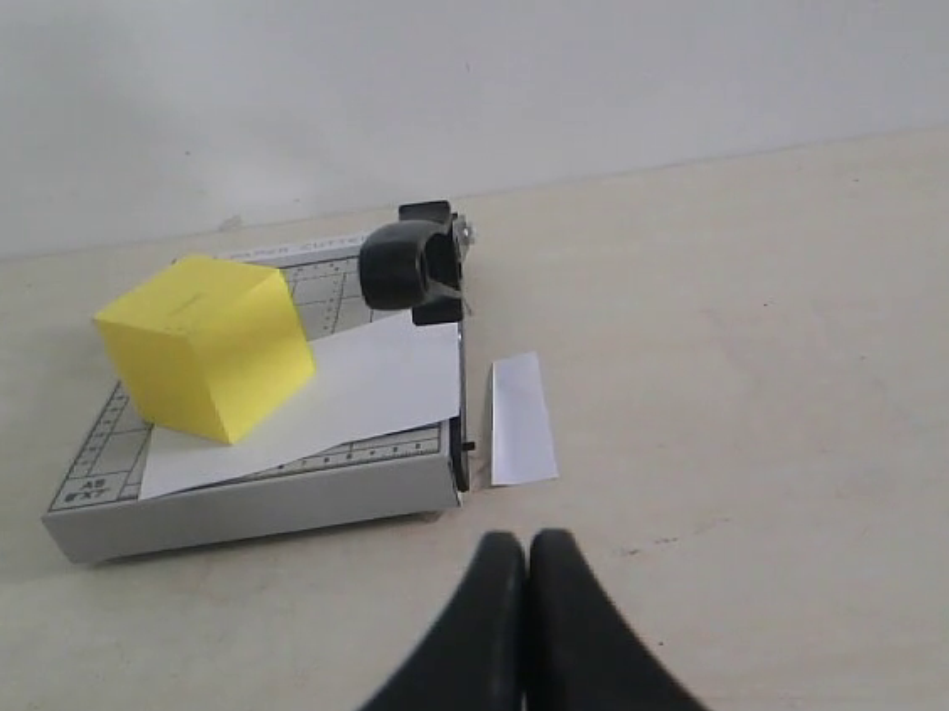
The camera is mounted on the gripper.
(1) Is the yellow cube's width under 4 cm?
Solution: no
